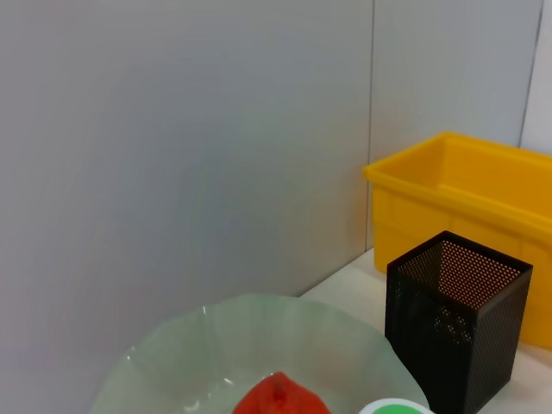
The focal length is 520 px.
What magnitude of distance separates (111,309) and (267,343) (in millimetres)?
130

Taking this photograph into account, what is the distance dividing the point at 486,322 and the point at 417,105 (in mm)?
306

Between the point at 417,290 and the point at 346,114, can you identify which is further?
the point at 346,114

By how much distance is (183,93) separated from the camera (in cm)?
36.0

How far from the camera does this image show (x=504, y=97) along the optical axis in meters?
0.750

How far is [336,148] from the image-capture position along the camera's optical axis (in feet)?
1.646

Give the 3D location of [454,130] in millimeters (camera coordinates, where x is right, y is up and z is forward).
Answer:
(232, 99, 666)

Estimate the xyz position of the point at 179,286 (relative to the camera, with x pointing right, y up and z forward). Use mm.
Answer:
(-71, -61, 415)

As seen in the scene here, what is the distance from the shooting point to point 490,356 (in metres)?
0.370

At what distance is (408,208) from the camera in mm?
489

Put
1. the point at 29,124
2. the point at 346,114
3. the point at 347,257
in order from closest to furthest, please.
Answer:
the point at 29,124 < the point at 346,114 < the point at 347,257

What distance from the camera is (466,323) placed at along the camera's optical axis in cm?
33.9

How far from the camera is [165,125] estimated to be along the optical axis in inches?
14.11

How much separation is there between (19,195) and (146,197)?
84mm

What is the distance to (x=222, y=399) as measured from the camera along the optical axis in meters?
0.412

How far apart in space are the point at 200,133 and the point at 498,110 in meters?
0.529

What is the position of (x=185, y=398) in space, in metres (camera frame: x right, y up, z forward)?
(-0.065, -0.145, 0.404)

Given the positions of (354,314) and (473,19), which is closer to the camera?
(354,314)

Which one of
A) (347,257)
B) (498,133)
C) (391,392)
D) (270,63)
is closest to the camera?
(391,392)

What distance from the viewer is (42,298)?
33.5 centimetres

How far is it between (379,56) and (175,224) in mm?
262

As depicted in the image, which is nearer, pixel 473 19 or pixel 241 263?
pixel 241 263

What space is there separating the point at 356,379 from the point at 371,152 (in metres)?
0.244
